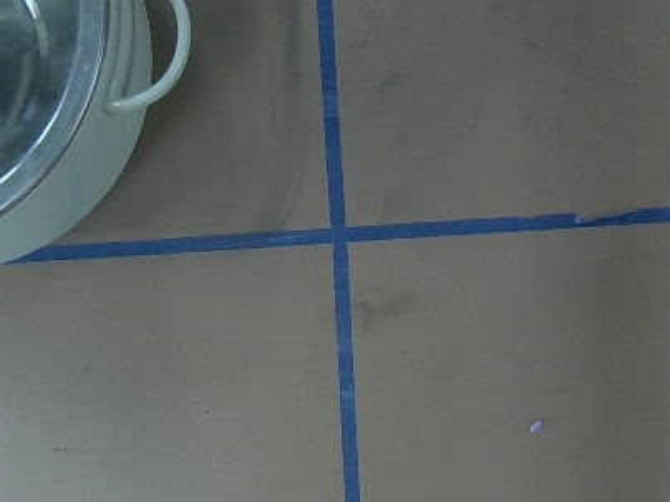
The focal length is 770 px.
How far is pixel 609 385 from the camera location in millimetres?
508

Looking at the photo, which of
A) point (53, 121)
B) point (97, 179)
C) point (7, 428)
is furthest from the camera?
point (7, 428)

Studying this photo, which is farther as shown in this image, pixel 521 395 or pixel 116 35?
pixel 521 395

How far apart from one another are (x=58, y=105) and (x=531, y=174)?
0.295 metres

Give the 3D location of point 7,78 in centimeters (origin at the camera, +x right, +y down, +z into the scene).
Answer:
(-18.5, -9.8, 42.7)

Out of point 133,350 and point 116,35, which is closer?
point 116,35

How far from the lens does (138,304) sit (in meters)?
0.483

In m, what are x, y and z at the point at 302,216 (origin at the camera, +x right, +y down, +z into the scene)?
(-0.021, -0.022, 0.492)

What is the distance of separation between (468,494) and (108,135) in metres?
0.318

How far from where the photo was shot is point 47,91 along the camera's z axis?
420mm

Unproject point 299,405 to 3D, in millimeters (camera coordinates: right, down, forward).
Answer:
(-23, 100, 491)

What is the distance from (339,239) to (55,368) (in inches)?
7.90

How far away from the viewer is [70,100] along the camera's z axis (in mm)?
352

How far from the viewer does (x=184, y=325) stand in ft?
1.593

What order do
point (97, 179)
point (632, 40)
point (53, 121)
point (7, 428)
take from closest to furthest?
point (53, 121), point (97, 179), point (7, 428), point (632, 40)

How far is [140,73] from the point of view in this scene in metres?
0.405

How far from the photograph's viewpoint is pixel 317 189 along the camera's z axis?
49.3 centimetres

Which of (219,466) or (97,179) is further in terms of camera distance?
(219,466)

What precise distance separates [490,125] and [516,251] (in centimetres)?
8.2

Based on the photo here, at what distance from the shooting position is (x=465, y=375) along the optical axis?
50.0cm

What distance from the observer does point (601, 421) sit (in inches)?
19.98

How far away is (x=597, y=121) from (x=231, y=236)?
0.244m

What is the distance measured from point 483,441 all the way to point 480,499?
0.126 feet
